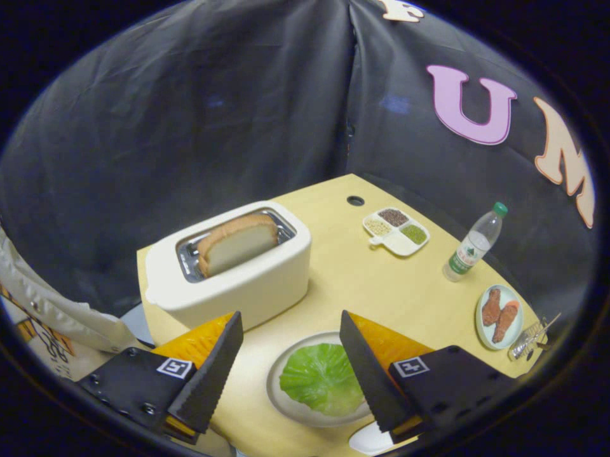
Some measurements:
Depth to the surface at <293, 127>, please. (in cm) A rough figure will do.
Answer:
68cm
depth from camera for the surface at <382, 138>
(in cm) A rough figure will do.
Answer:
65cm
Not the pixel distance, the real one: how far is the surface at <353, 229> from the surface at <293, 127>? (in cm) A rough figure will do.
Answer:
49cm
